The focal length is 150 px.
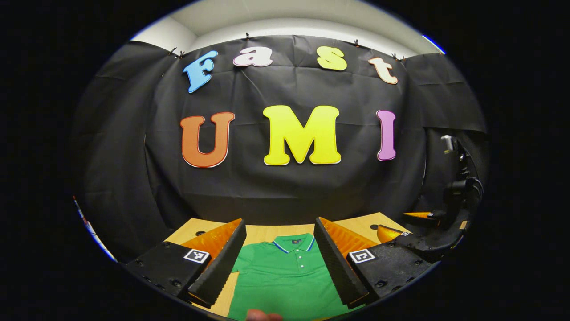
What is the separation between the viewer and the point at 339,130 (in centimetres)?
60.6

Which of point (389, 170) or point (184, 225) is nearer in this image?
point (184, 225)

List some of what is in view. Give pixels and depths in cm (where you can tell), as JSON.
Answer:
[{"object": "green polo shirt", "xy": [285, 278]}, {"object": "wooden table", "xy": [262, 232], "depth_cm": 57.0}]

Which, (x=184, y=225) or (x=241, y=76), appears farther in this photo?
(x=241, y=76)

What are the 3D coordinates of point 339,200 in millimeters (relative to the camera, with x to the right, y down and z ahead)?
(268, 206, 628)

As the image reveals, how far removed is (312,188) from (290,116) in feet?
1.236

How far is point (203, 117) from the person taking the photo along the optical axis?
607mm

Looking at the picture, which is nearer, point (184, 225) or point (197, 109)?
point (184, 225)

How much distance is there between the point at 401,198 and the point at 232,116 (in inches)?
43.08

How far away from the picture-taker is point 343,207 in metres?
0.633

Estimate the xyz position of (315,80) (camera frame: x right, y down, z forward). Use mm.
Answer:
(161, -476, 599)

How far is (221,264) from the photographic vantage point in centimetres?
6.4

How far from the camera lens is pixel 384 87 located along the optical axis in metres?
0.563

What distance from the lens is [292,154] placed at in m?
0.615

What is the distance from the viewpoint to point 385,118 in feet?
1.861

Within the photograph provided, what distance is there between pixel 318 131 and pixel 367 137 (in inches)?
9.93

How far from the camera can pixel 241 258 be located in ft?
1.246

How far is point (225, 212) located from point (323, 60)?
107.6 cm
